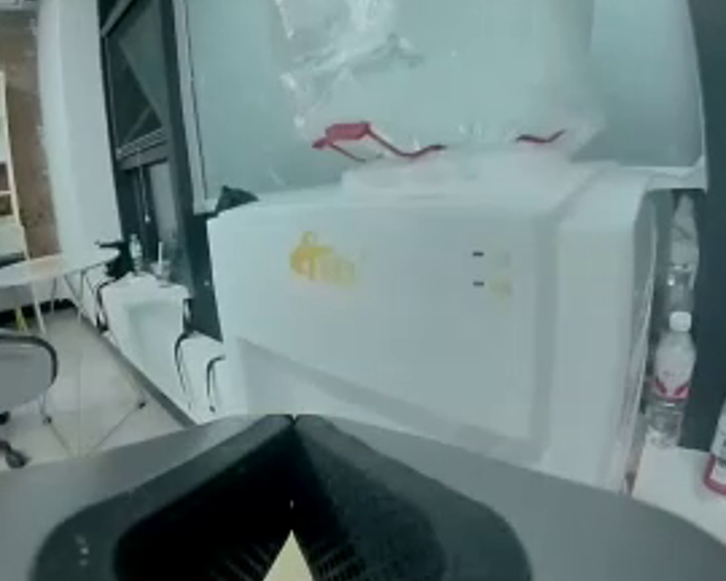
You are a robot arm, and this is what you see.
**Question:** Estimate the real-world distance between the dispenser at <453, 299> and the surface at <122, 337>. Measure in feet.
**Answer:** Around 6.4 ft.

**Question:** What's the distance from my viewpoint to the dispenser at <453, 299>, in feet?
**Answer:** Approximately 0.6 ft.

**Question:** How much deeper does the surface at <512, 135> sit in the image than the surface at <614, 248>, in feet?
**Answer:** by 0.3 ft

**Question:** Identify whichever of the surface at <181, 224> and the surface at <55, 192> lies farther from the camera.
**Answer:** It would be the surface at <55, 192>.

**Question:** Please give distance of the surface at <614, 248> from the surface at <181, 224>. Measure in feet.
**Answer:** I get 5.5 ft.

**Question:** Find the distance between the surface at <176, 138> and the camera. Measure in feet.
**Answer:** Somewhere near 4.8 ft.

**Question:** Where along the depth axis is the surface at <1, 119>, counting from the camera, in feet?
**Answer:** It's about 6.6 ft away.

